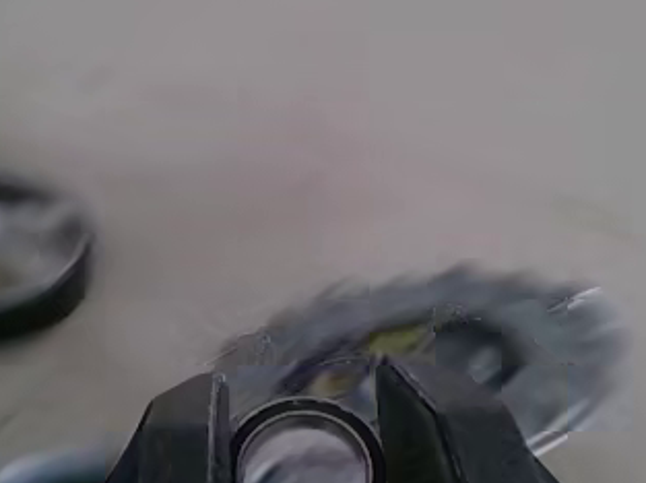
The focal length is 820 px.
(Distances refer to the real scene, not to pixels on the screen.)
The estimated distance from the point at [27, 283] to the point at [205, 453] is 17.5 centimeters.
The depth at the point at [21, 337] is 23.2 centimeters.
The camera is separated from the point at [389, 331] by 18.8 centimeters.
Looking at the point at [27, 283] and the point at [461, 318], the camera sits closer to the point at [461, 318].
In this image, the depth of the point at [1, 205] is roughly 25.9 centimeters.
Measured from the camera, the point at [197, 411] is 8.0 centimeters away.
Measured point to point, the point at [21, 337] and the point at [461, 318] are 12.8 centimeters apart.
